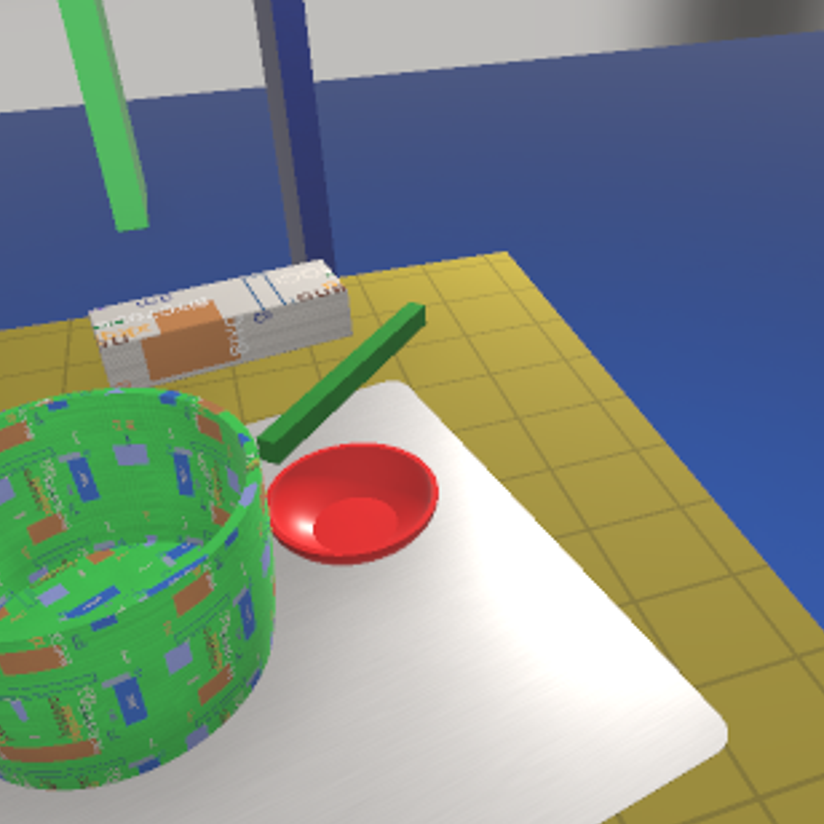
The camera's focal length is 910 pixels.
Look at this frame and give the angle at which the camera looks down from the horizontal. ~35 degrees
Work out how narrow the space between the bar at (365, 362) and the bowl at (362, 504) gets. ~3 centimeters
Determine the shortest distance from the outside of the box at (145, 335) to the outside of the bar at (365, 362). ~3 centimeters
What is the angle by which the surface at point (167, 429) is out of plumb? ~1 degree
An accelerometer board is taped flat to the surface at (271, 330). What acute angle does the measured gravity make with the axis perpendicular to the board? ~90 degrees
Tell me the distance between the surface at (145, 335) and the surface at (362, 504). ~19 centimeters
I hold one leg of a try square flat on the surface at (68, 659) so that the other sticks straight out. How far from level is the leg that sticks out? ~1 degree
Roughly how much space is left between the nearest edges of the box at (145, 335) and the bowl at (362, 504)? ~15 centimeters
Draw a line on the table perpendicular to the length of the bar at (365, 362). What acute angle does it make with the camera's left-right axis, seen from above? ~31 degrees
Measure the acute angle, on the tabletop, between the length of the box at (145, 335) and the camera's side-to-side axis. ~23 degrees
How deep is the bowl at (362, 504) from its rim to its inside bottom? ~2 centimeters
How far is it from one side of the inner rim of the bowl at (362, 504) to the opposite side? ~8 centimeters
